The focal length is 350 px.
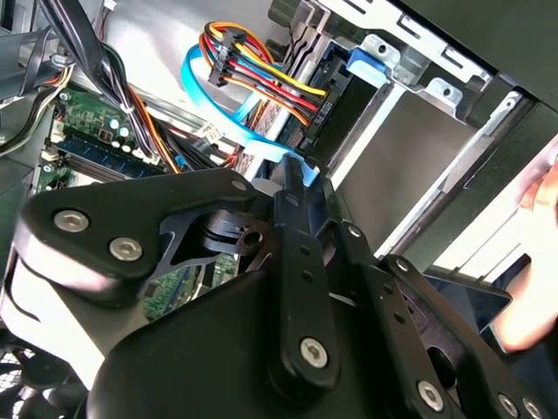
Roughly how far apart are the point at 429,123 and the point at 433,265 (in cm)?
24.8

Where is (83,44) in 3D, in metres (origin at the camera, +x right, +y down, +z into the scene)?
(-0.098, -0.082, 0.173)

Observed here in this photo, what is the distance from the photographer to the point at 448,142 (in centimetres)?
19.2

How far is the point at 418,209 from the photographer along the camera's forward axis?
17.1 cm

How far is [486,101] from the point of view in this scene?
14.3 centimetres

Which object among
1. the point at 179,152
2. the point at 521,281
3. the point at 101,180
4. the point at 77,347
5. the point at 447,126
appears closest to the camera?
the point at 77,347

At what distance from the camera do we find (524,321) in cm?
45.1

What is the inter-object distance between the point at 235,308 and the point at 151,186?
3.9cm

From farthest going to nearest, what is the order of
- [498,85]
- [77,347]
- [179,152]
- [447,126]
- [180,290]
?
1. [180,290]
2. [179,152]
3. [447,126]
4. [498,85]
5. [77,347]

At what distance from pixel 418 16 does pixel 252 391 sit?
0.438 feet

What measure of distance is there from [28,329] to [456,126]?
206 millimetres

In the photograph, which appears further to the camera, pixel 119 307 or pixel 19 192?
pixel 19 192

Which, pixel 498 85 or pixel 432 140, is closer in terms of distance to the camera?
pixel 498 85

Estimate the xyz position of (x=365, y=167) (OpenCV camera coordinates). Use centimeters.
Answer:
(7.4, -3.4, 29.0)

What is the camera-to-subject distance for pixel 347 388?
6.9 cm

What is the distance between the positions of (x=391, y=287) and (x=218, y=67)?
0.115 m

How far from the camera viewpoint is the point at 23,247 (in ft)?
0.215

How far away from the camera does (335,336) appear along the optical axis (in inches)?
2.76

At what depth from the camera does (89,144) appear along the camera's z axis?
295 mm

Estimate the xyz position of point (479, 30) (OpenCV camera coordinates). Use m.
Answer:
(0.074, -0.065, 0.125)

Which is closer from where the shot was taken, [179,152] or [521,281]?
[179,152]

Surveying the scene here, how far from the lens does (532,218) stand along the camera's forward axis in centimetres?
35.5

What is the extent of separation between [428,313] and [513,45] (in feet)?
0.346
